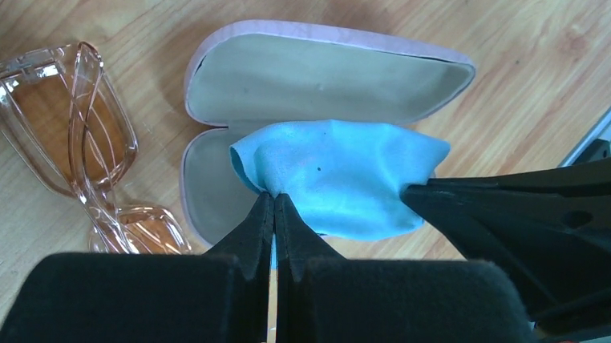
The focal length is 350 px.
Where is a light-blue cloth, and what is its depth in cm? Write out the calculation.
Pixel: (342, 164)
Edges: (334, 235), (341, 121)
Size in pixels = sqrt((341 - 334)**2 + (235 - 121)**2) = 114 px
Actual size ~ 5.5 cm
Depth = focal length * actual size / size in pixels = 350 * 5.5 / 114 = 16.9 cm
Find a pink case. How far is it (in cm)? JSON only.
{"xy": [277, 70], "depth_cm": 17.2}
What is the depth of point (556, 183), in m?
0.14
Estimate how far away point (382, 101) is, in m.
0.21
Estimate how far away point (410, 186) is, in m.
0.18
